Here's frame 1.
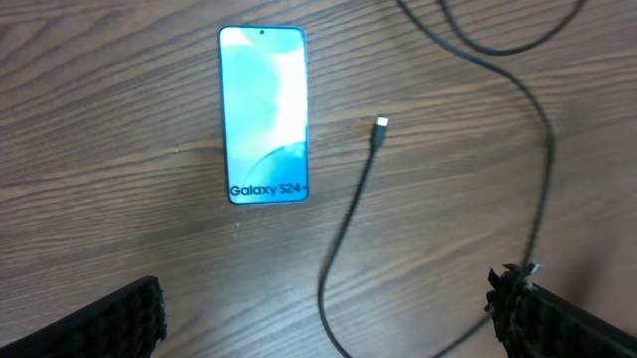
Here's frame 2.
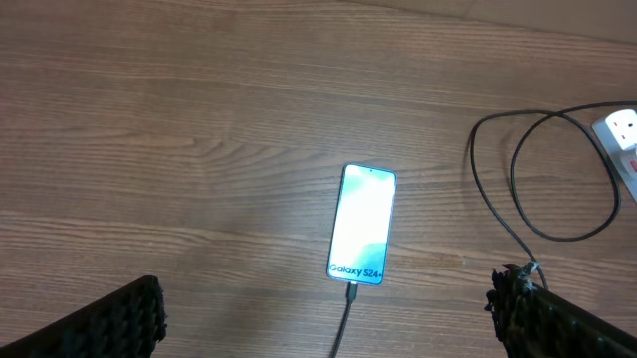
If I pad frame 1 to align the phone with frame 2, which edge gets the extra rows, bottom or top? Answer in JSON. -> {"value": "top"}
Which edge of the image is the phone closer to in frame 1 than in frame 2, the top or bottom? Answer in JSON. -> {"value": "top"}
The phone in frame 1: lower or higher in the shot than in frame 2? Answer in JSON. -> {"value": "higher"}
